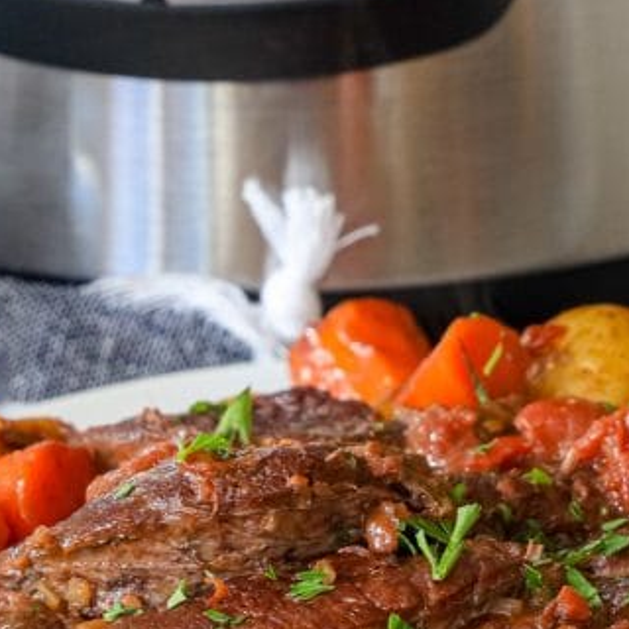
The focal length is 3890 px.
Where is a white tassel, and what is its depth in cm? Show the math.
Location: (297, 252)
Edge pixels: (287, 344), (303, 187)
Size in pixels = √((303 - 287)² + (344 - 187)²) = 158 px
True size ≈ 2.9 cm
Distance = focal length · true size / size in pixels = 3890 · 2.9 / 158 = 71.4 cm
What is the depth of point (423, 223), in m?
0.72
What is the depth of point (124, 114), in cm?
71.0
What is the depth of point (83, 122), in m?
0.71
